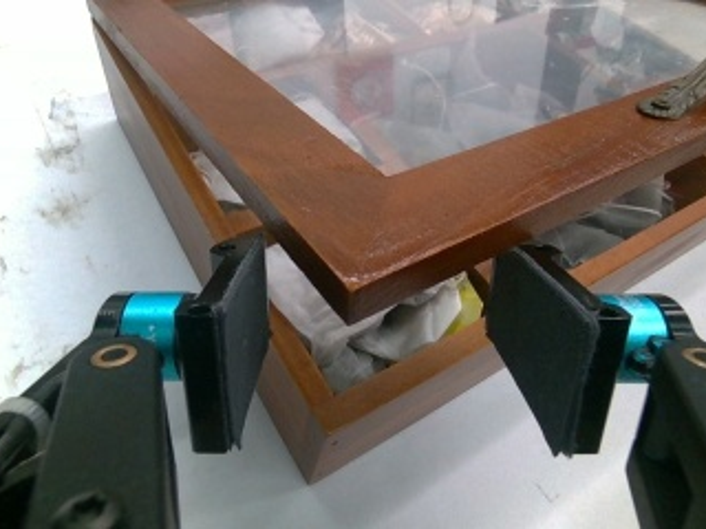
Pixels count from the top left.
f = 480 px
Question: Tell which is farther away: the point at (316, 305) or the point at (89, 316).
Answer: point at (89, 316)

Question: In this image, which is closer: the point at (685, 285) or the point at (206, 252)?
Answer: point at (206, 252)

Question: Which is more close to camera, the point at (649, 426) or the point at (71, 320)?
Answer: point at (649, 426)

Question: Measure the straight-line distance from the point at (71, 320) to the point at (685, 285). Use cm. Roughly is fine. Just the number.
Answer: 26

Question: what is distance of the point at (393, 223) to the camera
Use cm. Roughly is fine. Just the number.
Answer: 9

